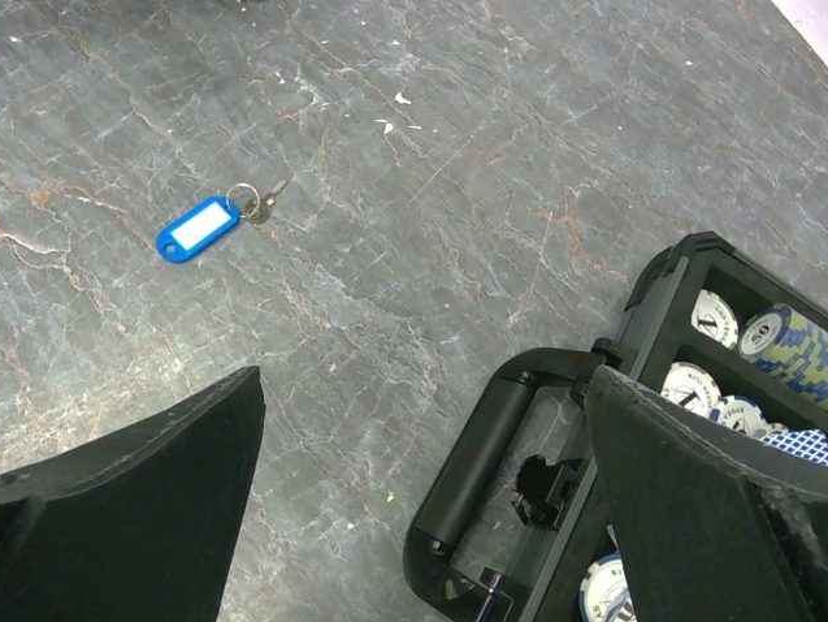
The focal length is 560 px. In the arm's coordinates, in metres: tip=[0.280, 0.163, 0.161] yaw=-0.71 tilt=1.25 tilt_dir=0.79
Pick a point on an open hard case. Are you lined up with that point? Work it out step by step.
Open hard case: at (493, 454)
Where the gripper would land if it went straight down: (363, 446)
Offset right in the image ~ 0.061 m
Offset up in the image ~ -0.005 m
Image right, in the arm's axes = (cos(yaw), sin(yaw)) = (cos(-0.71), sin(-0.71)) = (0.758, -0.652)
Image up, in the arm's axes = (-sin(yaw), cos(yaw)) = (0.652, 0.758)
Move = offset right * image right + offset up * image up = 0.061 * (0.758, -0.652) + (-0.005) * (0.652, 0.758) = (0.043, -0.044) m
Goal = tip + move = (0.280, 0.163) + (0.043, -0.044) = (0.323, 0.119) m
Distance to move = sqrt(0.043**2 + (-0.044)**2) = 0.062 m
Lined up (within 0.02 m)? 0.062 >= 0.02, so no
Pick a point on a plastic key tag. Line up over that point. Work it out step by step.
Plastic key tag: at (198, 229)
Where the gripper would land if it went straight down: (363, 446)
Offset right in the image ~ -0.094 m
Offset up in the image ~ 0.111 m
Image right, in the arm's axes = (cos(yaw), sin(yaw)) = (cos(-0.71), sin(-0.71)) = (0.758, -0.652)
Image up, in the arm's axes = (-sin(yaw), cos(yaw)) = (0.652, 0.758)
Move = offset right * image right + offset up * image up = -0.094 * (0.758, -0.652) + 0.111 * (0.652, 0.758) = (0.001, 0.145) m
Goal = tip + move = (0.280, 0.163) + (0.001, 0.145) = (0.281, 0.308) m
Distance to move = sqrt(0.001**2 + 0.145**2) = 0.145 m
Lined up already (within 0.02 m)? 0.145 >= 0.02, so no
